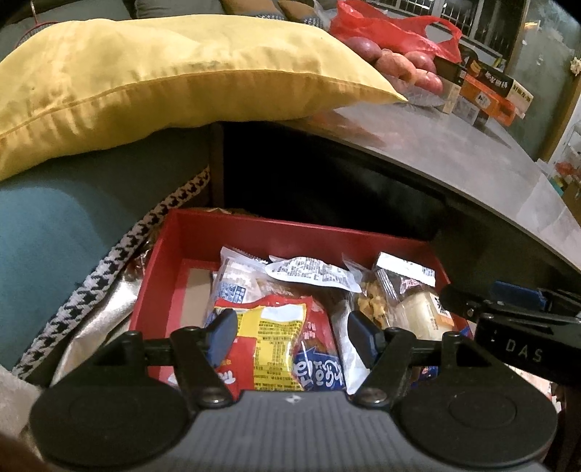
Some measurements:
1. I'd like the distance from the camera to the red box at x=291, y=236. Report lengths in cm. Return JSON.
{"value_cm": 26.3}
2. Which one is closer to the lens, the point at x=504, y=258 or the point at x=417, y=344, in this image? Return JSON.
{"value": "point at x=417, y=344"}
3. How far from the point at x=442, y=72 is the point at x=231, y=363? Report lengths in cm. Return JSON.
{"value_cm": 65.3}
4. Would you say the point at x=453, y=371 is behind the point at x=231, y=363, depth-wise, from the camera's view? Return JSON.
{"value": false}
